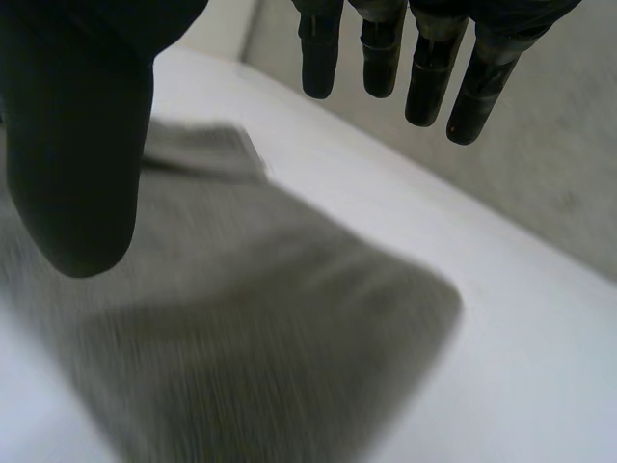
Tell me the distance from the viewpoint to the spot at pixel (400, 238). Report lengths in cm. 39.3
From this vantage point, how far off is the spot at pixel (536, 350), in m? 0.313
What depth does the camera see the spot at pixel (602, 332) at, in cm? 40.4
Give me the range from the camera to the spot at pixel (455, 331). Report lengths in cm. 29.1
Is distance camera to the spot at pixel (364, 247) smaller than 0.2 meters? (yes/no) no
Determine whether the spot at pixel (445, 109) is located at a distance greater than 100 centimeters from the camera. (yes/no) no
